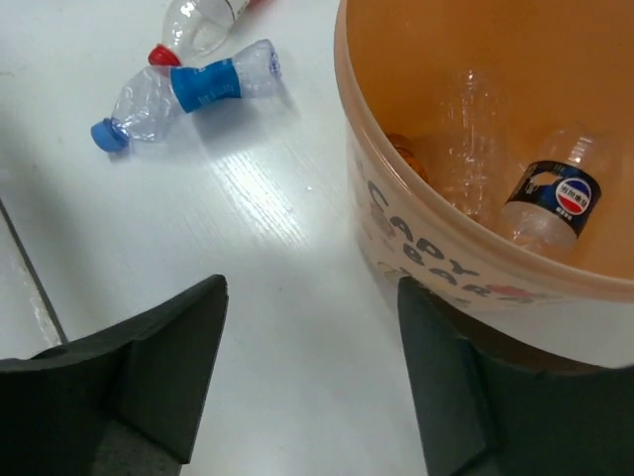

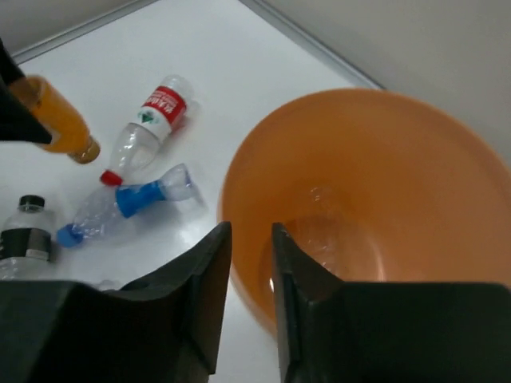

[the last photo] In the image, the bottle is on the left.
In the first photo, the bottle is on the left.
